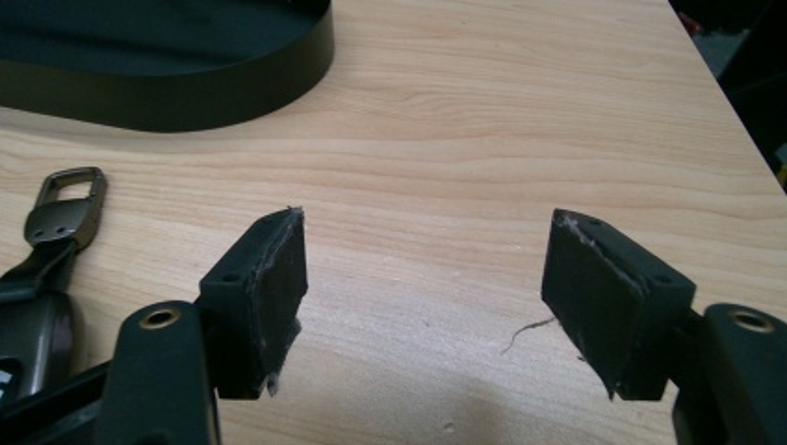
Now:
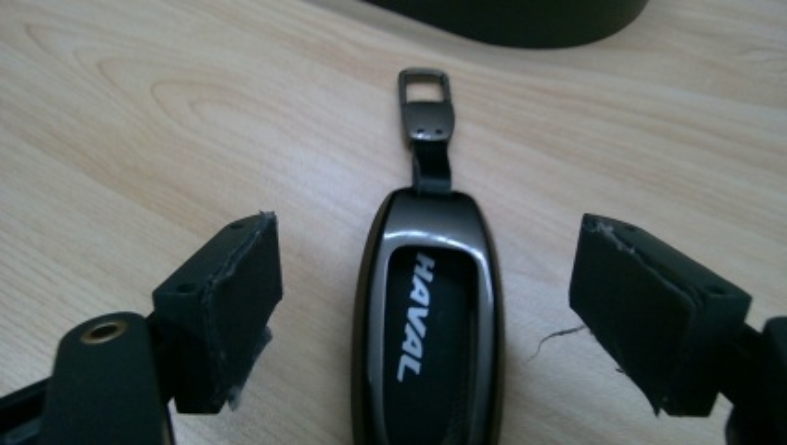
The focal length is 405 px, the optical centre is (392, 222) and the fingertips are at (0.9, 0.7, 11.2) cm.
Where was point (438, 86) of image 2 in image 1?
[92, 182]
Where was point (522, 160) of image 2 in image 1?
[172, 237]
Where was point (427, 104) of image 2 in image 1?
[61, 204]
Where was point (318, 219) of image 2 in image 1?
out of view
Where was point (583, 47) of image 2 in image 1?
[259, 118]
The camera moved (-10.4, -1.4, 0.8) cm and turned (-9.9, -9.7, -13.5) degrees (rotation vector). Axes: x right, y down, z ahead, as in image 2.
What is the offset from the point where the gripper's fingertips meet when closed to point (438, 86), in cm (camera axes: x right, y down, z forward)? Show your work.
In image 1: (92, 182)
Lens distortion: small
Without the rotation = (92, 182) rotated by (9.9, 9.7, 13.5) degrees = (200, 59)
Parallax in x = 200 - 438 = -238 px
Pixels from centre = 200 - 392 = -192 px
Depth = (focal length * move right - pixels from centre * move ahead) / parallax = (405 * (-10.4) - (-192) * 0.8) / (-238) = (-4212 - (-153.6)) / (-238) = -4058.4 / (-238) = 17.1 cm
Right of the camera = (x - centre x) * depth / focal length = (438 - 392) * 17.1 / 405 = 1.9 cm
Down from the camera = (y - centre y) * depth / focal length = (86 - 222) * 17.1 / 405 = -5.7 cm
Offset = (right, down, depth) - fingertips = (1.9, -5.7, 17.1) - (0.9, 0.7, 11.2) = (1.0, -6.4, 5.9) cm
Between the fingers? no
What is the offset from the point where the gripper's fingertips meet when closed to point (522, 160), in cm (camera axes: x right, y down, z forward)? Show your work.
In image 1: (172, 237)
Lens distortion: small
Without the rotation = (172, 237) rotated by (9.9, 9.7, 13.5) degrees = (261, 127)
Parallax in x = 261 - 522 = -261 px
Pixels from centre = 261 - 392 = -131 px
Depth = (focal length * move right - pixels from centre * move ahead) / parallax = (405 * (-10.4) - (-131) * 0.8) / (-261) = (-4212 - (-104.8)) / (-261) = -4107.2 / (-261) = 15.7 cm
Right of the camera = (x - centre x) * depth / focal length = (522 - 392) * 15.7 / 405 = 5.0 cm
Down from the camera = (y - centre y) * depth / focal length = (160 - 222) * 15.7 / 405 = -2.4 cm
Offset = (right, down, depth) - fingertips = (5.0, -2.4, 15.7) - (0.9, 0.7, 11.2) = (4.1, -3.1, 4.5) cm
Between the fingers? no
